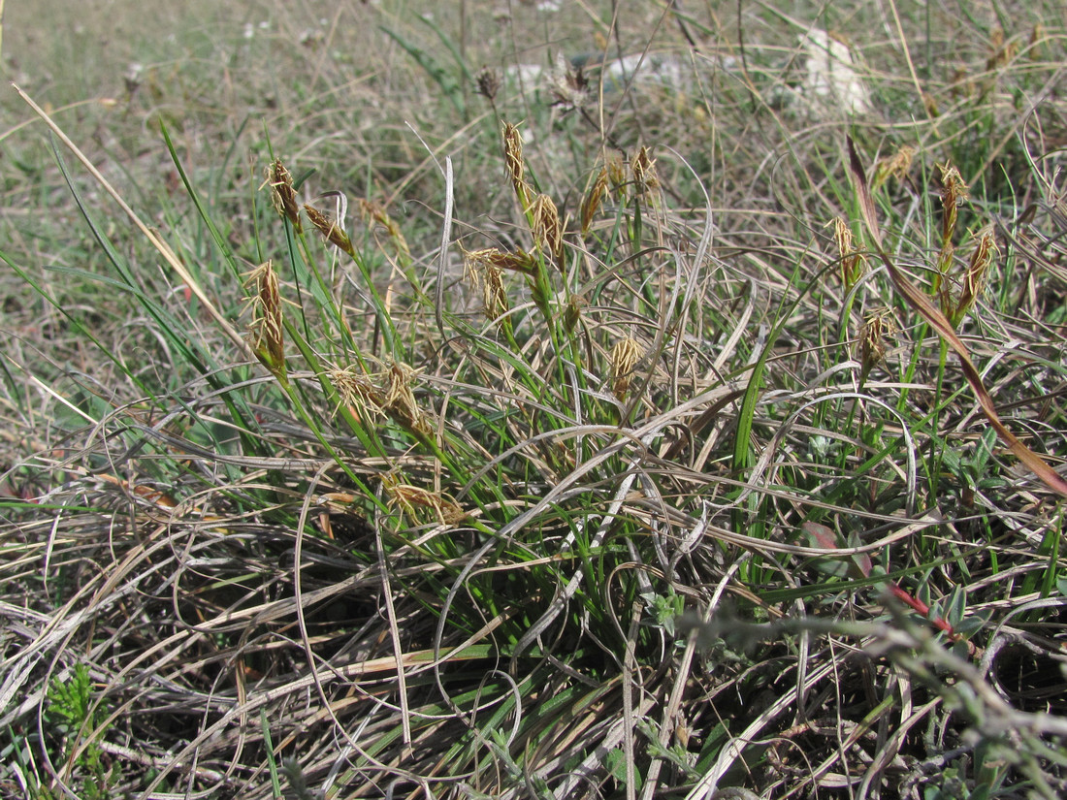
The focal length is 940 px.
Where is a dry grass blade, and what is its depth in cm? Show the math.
Location: (142, 227)
Edge pixels: (14, 84), (251, 355)
Span in pixels = sqrt((251 - 14)**2 + (355 - 84)**2) = 360 px
True span ~ 6.4 cm
Distance = focal length * true span / span in pixels = 940 * 6.4 / 360 = 16.7 cm
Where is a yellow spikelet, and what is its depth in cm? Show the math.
Location: (267, 319)
Edge pixels: (262, 264), (279, 380)
Span in pixels = sqrt((279 - 262)**2 + (380 - 264)**2) = 117 px
True span ~ 1.9 cm
Distance = focal length * true span / span in pixels = 940 * 1.9 / 117 = 15.3 cm
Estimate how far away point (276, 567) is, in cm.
21.5
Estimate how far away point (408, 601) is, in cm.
20.8
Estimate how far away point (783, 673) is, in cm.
17.8
